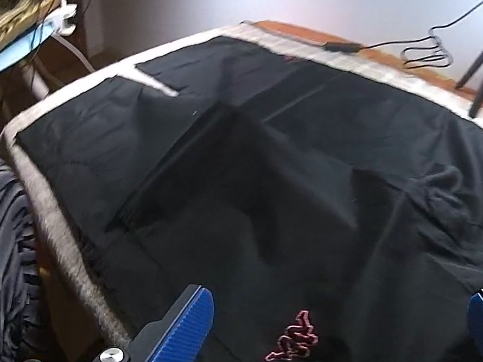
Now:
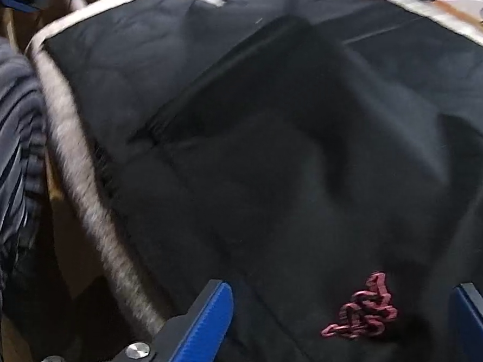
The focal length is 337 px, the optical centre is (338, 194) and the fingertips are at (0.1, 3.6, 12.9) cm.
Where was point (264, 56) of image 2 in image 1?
[203, 145]
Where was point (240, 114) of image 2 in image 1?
[188, 198]
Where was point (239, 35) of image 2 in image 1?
[181, 127]
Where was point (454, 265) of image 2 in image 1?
[363, 296]
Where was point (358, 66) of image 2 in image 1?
[279, 142]
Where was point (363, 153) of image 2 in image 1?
[286, 217]
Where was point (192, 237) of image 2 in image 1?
[164, 300]
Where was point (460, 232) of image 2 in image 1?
[367, 270]
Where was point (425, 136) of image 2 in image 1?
[339, 193]
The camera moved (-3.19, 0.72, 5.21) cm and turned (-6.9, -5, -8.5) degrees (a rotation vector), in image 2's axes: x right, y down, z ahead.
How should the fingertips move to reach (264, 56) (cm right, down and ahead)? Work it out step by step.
Match in image 1: (203, 145)
Lens distortion: too large to triangulate
Estimated depth ≈ 21.5 cm
Right of the camera ≈ -5.1 cm
Down from the camera ≈ -9.5 cm
From the fingertips = (right, down, depth) − fingertips = (-5.1, -9.5, 21.5) − (0.1, 3.6, 12.9) = (-5.2, -13.1, 8.6) cm
Between the fingers? no
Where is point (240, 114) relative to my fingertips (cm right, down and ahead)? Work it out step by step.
Match in image 1: (188, 198)
Lens distortion: too large to triangulate
Estimated depth ≈ 20.0 cm
Right of the camera ≈ -6.2 cm
Down from the camera ≈ -5.0 cm
From the fingertips = (right, down, depth) − fingertips = (-6.2, -5.0, 20.0) − (0.1, 3.6, 12.9) = (-6.3, -8.6, 7.1) cm
Between the fingers? no
